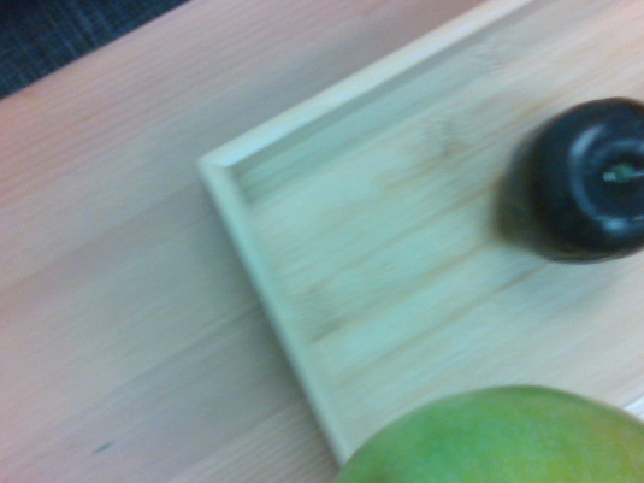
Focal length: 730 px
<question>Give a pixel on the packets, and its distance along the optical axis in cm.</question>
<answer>no packets in view</answer>
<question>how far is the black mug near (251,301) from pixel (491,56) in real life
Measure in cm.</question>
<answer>not in the image</answer>
<question>What is the Euclidean distance between pixel (297,252) and pixel (391,224)? Measure in cm.</question>
<answer>3.8 cm</answer>
<question>Give me the depth of pixel (362,155). Measure in cm.</question>
<answer>28.3 cm</answer>
<question>At which pixel can you see the dark fruit, and how far away, in cm?</question>
<answer>(600,178), 25.3 cm</answer>
